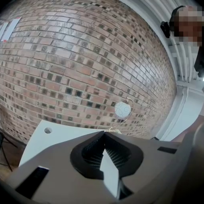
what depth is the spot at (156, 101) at 0.887 m
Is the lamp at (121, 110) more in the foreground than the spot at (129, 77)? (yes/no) yes
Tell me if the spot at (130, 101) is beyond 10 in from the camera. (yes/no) yes
